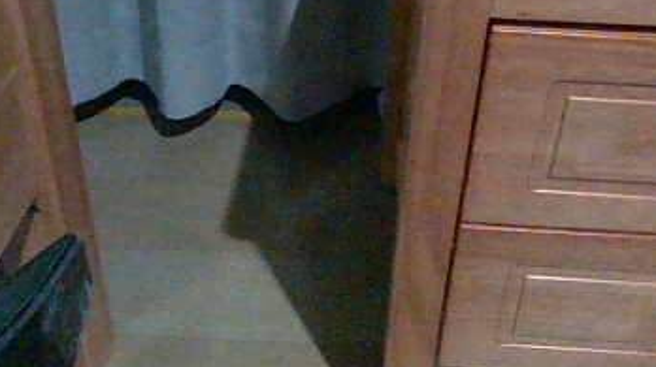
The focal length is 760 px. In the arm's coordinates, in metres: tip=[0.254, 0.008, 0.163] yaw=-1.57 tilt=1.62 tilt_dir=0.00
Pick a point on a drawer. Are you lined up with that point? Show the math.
Drawer: at (607, 132)
Spot straight below the gripper: below the image
Gap right in the image ≈ 0.170 m
Gap up in the image ≈ 0.312 m
Image right, in the arm's axes = (cos(yaw), sin(yaw)) = (cos(-1.57), sin(-1.57)) = (0.001, -1.000)
Image up, in the arm's axes = (-sin(yaw), cos(yaw)) = (1.000, 0.001)
Move = gap right · image right + gap up · image up = 0.170 · (0.001, -1.000) + 0.312 · (1.000, 0.001) = (0.312, -0.170) m
Goal = tip + move = (0.254, 0.008) + (0.312, -0.170) = (0.566, -0.162) m
Length of the move = √(0.312² + (-0.170)²) = 0.355 m
Lined up (within 0.02 m)? 0.355 ≥ 0.02, so no
